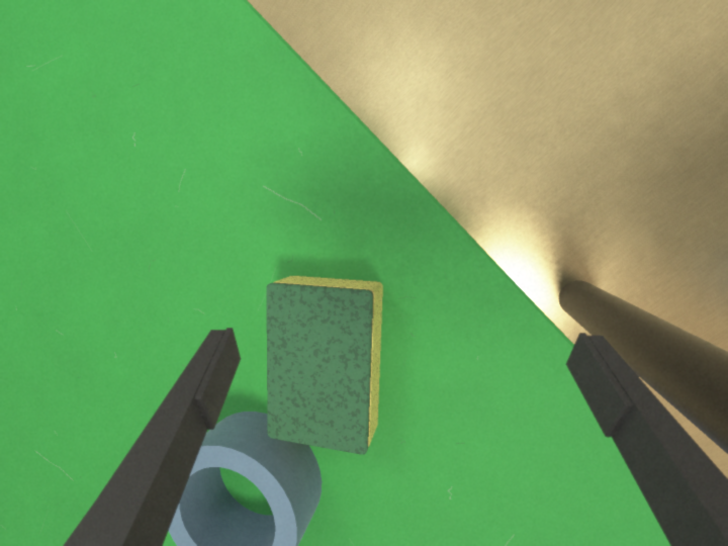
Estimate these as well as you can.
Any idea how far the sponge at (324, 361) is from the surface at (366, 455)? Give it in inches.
3.8 in

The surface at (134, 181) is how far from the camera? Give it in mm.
Close to 302 mm.

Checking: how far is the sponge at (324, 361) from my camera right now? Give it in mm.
That's 243 mm.

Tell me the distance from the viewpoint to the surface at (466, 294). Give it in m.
Approximately 0.252 m.

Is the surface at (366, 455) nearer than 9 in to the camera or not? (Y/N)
N

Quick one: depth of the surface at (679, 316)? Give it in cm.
The camera is 89.0 cm from the surface at (679, 316).

